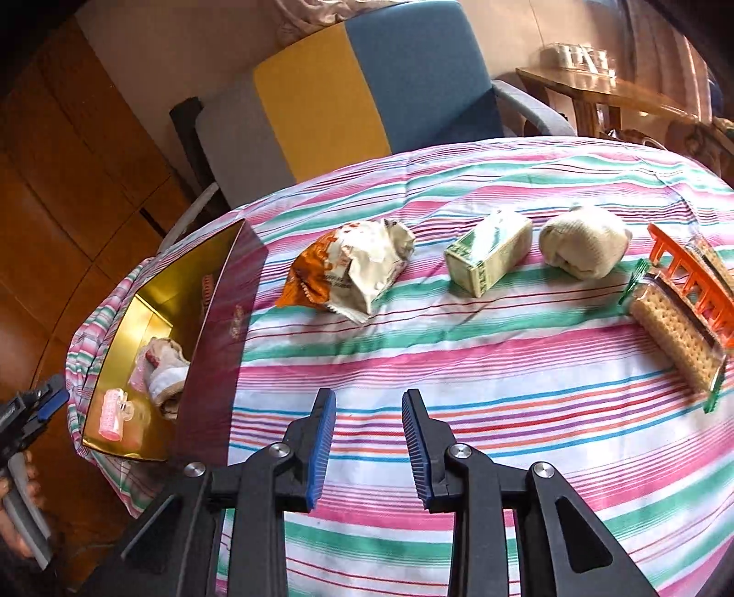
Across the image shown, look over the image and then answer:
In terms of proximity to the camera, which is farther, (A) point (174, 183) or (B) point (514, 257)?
(A) point (174, 183)

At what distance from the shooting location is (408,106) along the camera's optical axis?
66.6 cm

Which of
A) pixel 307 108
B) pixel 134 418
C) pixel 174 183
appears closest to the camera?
pixel 134 418

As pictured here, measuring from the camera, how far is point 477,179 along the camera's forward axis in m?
0.263

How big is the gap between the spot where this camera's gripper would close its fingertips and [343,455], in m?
0.051

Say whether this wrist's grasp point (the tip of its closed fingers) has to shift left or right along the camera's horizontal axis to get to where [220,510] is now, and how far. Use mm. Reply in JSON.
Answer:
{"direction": "left", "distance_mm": 43}

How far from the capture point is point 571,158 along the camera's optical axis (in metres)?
0.235

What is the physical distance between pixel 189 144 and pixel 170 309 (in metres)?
1.059

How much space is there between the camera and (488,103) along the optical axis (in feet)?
1.947

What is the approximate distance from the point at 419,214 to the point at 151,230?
149.7cm

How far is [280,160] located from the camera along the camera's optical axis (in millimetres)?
886

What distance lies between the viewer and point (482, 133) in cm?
67.1

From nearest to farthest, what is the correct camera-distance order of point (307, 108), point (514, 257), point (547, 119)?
point (514, 257) < point (547, 119) < point (307, 108)

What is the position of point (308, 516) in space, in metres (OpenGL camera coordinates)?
(-0.034, -0.114, -0.135)

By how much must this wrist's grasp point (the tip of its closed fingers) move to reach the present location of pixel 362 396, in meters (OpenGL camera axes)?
(-0.004, -0.010, -0.044)

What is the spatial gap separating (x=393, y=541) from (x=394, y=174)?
378mm

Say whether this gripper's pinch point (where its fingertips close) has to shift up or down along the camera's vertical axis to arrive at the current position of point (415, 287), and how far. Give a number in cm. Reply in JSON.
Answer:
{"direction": "up", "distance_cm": 6.3}

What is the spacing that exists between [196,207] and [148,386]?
39.74 inches

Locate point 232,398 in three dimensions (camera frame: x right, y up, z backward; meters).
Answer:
(-0.110, -0.063, -0.209)

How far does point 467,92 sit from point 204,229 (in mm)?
807

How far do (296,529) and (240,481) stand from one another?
10.5 centimetres

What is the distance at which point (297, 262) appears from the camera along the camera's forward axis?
19.9cm

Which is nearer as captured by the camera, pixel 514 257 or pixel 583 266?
pixel 583 266

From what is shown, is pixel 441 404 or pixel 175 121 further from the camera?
pixel 175 121

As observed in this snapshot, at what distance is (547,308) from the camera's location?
0.525 feet

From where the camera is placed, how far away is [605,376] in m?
0.118

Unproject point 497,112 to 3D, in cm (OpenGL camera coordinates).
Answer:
(39.7, 63.4, -60.6)
